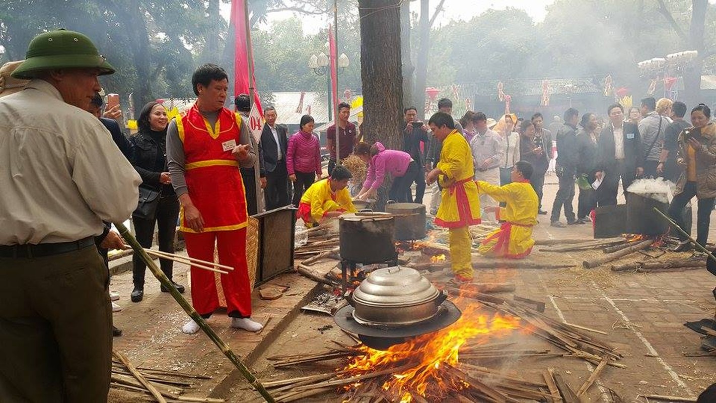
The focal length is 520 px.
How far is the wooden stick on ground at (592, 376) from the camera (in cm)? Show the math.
Edges: (606, 359), (579, 396)
Real span ≈ 35.6 cm
Span in pixels = √((606 - 579)² + (396 - 359)²) = 46 px
Depth = focal length · real span / span in pixels = 520 · 35.6 / 46 = 402.4 cm
